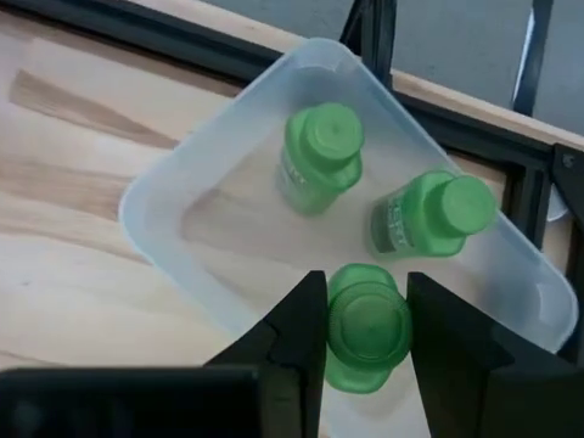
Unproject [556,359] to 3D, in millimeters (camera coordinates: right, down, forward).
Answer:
(42, 22, 58)

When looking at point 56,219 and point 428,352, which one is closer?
point 428,352

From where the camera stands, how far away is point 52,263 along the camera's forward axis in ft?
0.72

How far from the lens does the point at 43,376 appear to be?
0.04 m

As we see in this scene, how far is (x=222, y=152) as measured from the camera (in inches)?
9.16

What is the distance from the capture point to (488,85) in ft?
3.91

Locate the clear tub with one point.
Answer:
(153, 207)

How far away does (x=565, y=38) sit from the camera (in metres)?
1.24

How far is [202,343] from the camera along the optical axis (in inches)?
8.65

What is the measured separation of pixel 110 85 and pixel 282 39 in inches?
4.07

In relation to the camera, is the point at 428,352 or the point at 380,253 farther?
the point at 380,253

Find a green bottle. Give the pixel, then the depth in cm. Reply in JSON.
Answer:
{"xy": [366, 327], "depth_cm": 8.5}

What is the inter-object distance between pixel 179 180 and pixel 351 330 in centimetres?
16.8

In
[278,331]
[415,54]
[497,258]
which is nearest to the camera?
[278,331]

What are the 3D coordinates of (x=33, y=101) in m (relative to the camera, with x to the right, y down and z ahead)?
(-0.140, -0.064, 0.229)

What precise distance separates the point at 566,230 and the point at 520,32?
129.3 cm

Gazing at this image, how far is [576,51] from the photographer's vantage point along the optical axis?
1234 mm

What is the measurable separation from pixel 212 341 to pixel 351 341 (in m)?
0.15

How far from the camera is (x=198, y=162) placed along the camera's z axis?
0.23 m
